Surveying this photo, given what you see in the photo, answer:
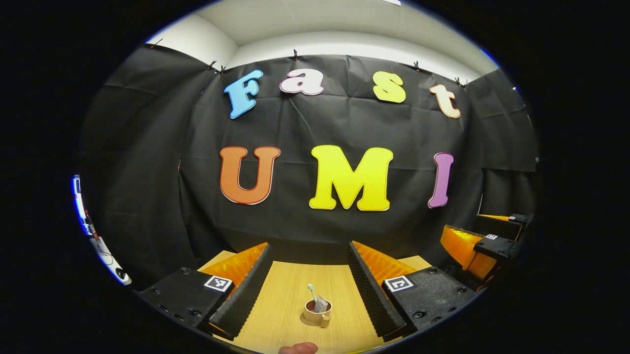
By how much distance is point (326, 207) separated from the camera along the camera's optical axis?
0.609 meters

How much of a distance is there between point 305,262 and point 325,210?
294mm

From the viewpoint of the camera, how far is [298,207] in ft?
2.018

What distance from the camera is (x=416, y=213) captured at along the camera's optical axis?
573mm

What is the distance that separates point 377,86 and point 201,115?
92.8 centimetres

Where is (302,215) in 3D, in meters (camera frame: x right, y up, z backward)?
(-0.047, -0.165, -0.610)

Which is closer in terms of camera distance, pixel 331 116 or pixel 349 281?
pixel 349 281

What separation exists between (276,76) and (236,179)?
65.5 cm

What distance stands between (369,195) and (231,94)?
0.918 metres

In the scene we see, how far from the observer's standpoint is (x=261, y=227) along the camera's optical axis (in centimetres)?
60.1

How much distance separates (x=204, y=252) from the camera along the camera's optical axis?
57.2cm

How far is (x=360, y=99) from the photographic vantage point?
2.052ft

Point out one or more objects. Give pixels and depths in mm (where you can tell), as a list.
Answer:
- wooden desktop [280,295]: 385 mm
- white toothpaste tube [321,304]

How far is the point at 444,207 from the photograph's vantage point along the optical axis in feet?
1.851

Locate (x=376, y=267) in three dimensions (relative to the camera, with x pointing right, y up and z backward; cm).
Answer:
(4.7, -7.6, -9.2)

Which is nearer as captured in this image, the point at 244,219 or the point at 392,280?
the point at 392,280

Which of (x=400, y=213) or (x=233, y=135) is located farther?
(x=233, y=135)

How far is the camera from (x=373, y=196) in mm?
592
